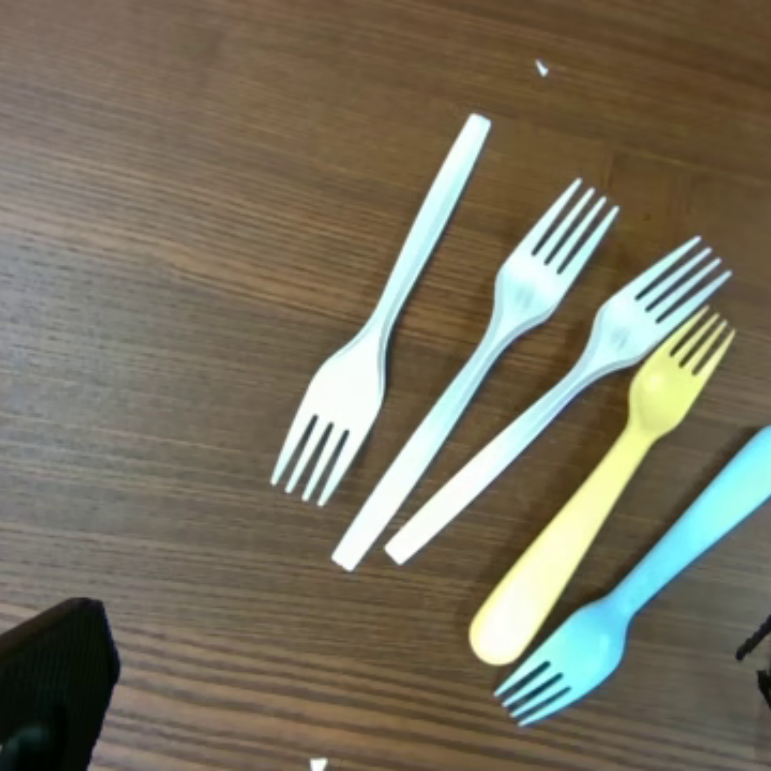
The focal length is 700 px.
Can you see if the white fork located at column 542, row 266 is left of the fingertips?
A) No
B) Yes

A

Give the lateral move that would center the gripper on the blue fork located at column 577, row 656.
A) left: 4.8 centimetres
B) right: 4.8 centimetres

B

Tell me which way, left or right, the TCP should go for the pale blue utensil handle located at column 767, row 461.
A) right
B) left

A

